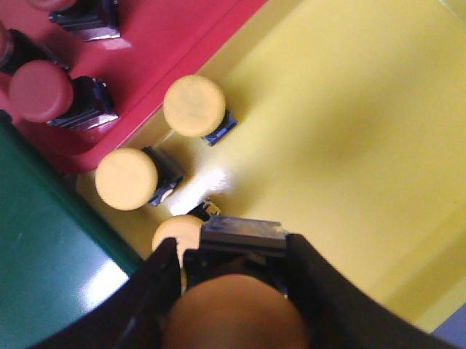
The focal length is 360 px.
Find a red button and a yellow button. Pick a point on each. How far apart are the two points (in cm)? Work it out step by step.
Red button: at (41, 87), depth ≈ 22.2 cm
Yellow button: at (127, 176), depth ≈ 22.1 cm
Difference across the image ≈ 7.6 cm
Depth difference = 22.2 - 22.1 = 0.1 cm
Distance = sqrt(difference across the image^2 + depth difference^2) = sqrt(7.6^2 + 0.1^2) = 7.6 cm
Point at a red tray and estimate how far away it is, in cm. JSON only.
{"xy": [170, 36], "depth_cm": 29.3}
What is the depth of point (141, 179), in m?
0.220
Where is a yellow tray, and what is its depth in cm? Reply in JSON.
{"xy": [345, 149], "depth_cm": 28.3}
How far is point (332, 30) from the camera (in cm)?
28.2
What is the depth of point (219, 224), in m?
0.127
